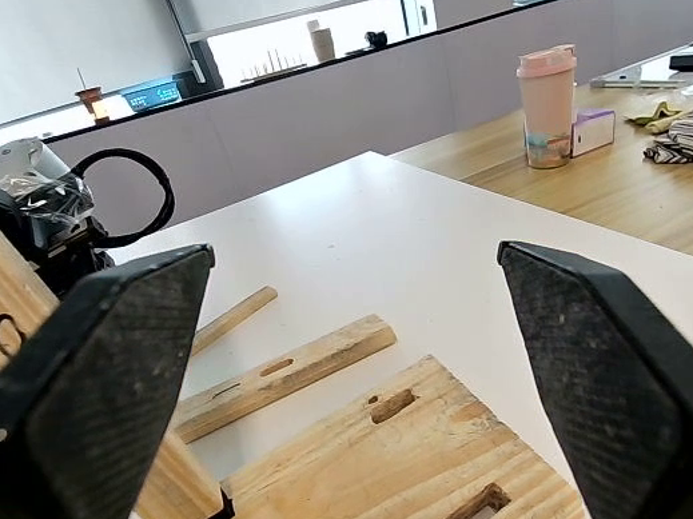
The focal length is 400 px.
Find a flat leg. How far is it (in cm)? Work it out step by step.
Location: (282, 375)
Endpoints: (274, 361), (291, 394)
Apparent span = √((291 − 274)² + (394 − 361)²) = 37 px
Actual span ≈ 3.5 cm
Distance = focal length × actual span ÷ apparent span = 400 × 3.5 ÷ 37 = 37.8 cm
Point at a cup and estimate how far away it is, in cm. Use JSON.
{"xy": [545, 107], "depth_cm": 66.2}
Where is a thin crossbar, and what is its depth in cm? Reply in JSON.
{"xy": [237, 315], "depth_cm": 50.0}
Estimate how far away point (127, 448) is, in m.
0.067
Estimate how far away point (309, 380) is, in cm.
37.0
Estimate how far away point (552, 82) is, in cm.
64.1
